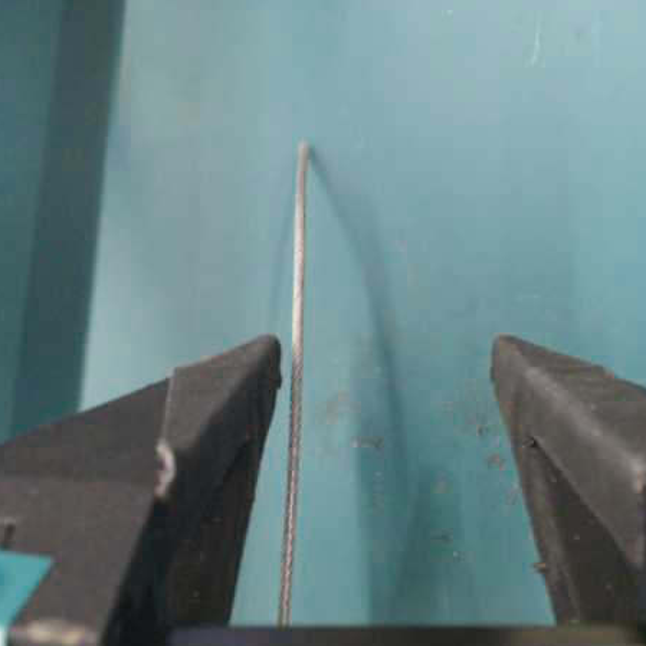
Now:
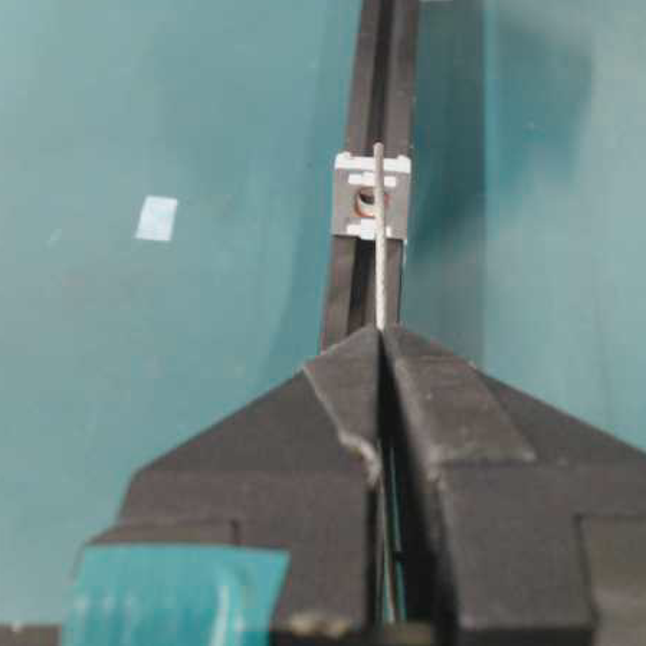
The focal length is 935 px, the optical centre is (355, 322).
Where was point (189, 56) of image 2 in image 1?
out of view
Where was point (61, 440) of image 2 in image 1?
out of view
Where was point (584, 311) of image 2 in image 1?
[245, 122]
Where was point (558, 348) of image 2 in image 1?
[202, 181]
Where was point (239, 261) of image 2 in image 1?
out of view
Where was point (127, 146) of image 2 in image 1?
out of view
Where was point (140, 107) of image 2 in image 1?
out of view
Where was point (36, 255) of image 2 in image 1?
out of view
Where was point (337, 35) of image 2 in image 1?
out of view
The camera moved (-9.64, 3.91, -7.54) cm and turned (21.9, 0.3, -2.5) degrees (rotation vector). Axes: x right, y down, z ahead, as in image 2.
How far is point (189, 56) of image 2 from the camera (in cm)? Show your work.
In image 1: out of view, so can't triangulate
Estimated depth: about 34.6 cm
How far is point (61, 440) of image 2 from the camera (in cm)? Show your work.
In image 1: out of view, so can't triangulate
Estimated depth: about 25.6 cm
